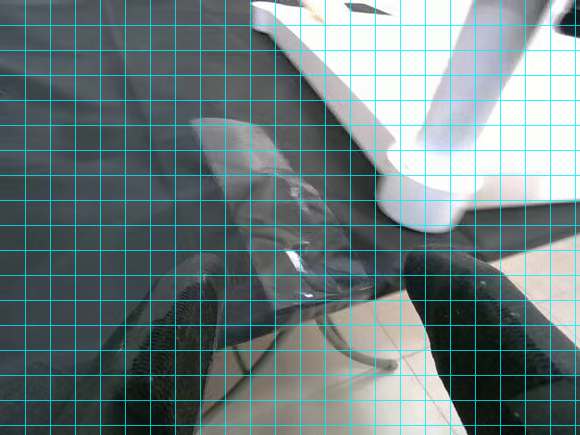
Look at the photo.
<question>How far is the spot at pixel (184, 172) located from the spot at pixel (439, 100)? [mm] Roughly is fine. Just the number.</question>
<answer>144</answer>
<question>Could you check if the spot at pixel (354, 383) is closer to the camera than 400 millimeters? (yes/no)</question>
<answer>No.</answer>
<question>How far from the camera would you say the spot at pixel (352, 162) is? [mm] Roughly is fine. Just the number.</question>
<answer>250</answer>
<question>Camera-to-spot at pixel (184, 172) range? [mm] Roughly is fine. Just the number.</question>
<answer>213</answer>
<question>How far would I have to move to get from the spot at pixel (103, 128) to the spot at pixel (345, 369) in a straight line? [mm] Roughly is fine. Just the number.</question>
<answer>785</answer>
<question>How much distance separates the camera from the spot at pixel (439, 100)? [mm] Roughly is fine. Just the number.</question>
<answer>185</answer>
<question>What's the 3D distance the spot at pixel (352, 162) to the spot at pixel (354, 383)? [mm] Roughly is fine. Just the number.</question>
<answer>727</answer>
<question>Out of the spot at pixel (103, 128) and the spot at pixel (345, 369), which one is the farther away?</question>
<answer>spot at pixel (345, 369)</answer>
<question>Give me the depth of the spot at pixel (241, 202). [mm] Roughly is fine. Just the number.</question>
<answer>199</answer>
